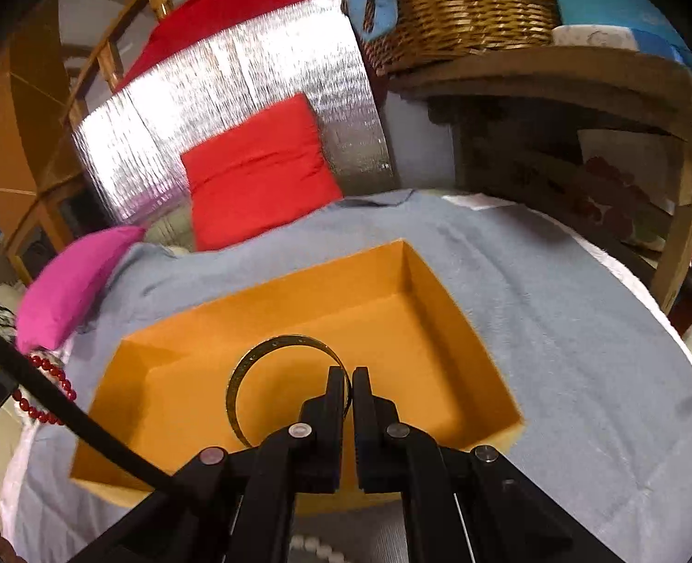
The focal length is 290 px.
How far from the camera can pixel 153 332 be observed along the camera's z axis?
0.28 metres

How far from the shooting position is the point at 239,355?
0.28 m

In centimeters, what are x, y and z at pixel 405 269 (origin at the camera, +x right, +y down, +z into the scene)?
(6.0, -1.3, 28.0)

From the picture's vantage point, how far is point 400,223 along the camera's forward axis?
42.7cm

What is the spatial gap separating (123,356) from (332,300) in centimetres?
27.3

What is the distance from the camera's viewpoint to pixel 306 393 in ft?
0.73

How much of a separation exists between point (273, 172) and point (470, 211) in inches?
18.96

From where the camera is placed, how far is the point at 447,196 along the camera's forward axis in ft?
1.60

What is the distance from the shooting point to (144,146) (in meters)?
0.67

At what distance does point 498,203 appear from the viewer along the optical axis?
0.41m

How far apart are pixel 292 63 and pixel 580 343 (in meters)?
0.89

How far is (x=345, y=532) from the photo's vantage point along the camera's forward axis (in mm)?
126

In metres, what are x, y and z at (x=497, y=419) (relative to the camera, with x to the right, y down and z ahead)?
(0.088, 0.078, 0.133)

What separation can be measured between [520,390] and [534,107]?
73.7 cm

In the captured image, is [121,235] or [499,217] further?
[121,235]

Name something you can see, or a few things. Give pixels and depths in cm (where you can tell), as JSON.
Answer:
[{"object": "white bead bracelet", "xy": [321, 550]}, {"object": "thin gold bangle", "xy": [266, 351]}, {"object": "orange box", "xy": [432, 326], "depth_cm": 23.8}]

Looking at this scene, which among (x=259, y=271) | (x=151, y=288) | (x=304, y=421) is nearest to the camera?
(x=304, y=421)

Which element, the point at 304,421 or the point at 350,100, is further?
the point at 350,100
